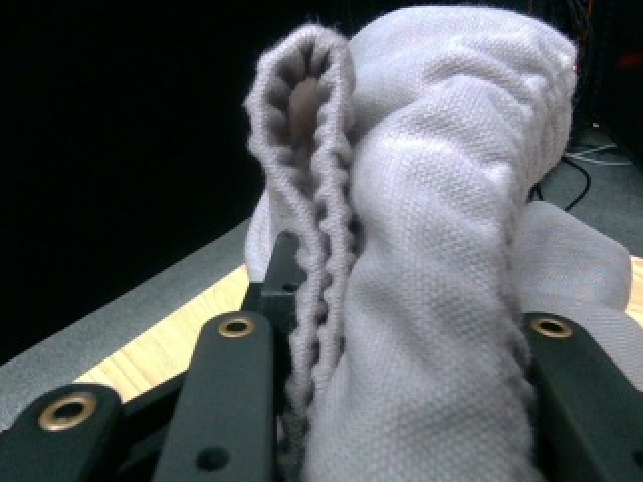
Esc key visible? nope
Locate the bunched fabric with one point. column 433, row 264
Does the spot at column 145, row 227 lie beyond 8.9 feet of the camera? nope
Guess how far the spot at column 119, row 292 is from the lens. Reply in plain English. Its depth is about 4.0 feet.
